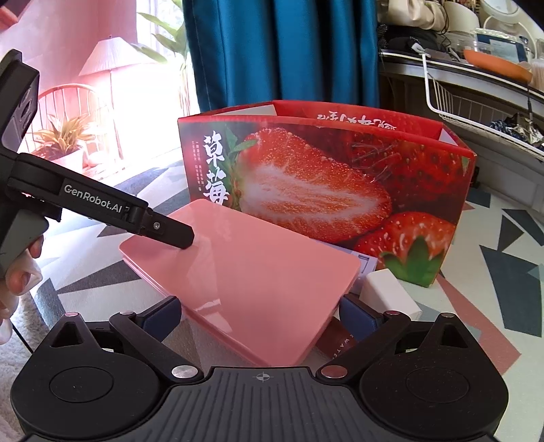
Operator: Report the depth value at the pink case located at x=252, y=282. Round it. Don't use digits.
Robot: six inches
Operator: Quick one: depth of the white block located at x=391, y=294? Round it. Don't use digits.
Robot: six inches
Operator: Distance of the strawberry box located at x=326, y=190 from the lens? Round it. Don't use digits.
Robot: eight inches
